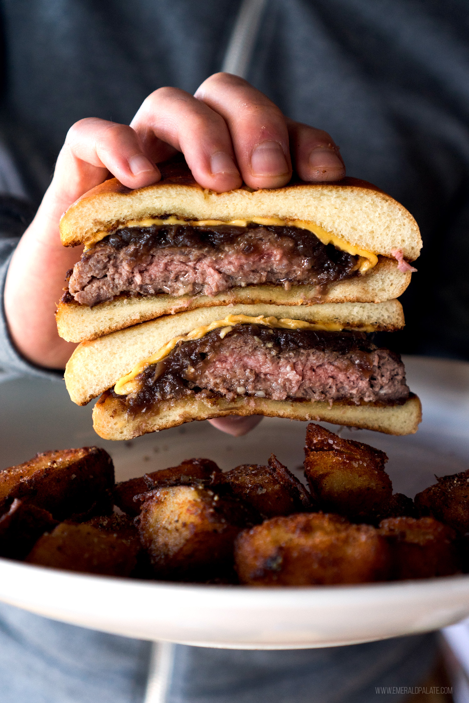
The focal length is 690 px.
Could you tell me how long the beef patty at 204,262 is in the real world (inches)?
3.3
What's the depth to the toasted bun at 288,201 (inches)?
8.0
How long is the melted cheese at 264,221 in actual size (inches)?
3.3
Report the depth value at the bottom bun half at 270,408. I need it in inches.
8.4
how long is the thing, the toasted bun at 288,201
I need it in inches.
4.0
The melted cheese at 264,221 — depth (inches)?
8.0
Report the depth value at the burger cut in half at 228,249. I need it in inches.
8.0
